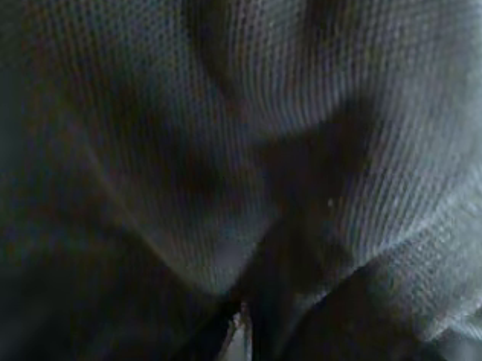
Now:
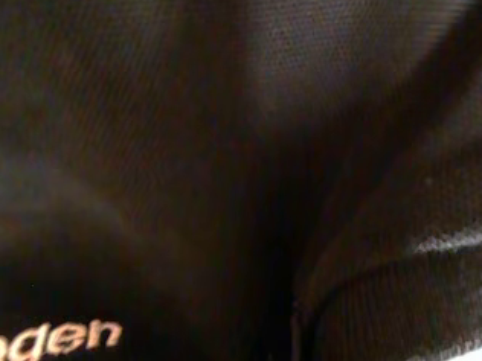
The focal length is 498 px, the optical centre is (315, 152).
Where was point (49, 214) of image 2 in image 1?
out of view
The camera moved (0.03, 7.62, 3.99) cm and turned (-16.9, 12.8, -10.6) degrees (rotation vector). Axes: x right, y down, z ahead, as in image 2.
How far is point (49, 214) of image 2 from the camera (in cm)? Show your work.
Match in image 1: out of view, so can't triangulate
Depth by eye ≈ 15.2 cm
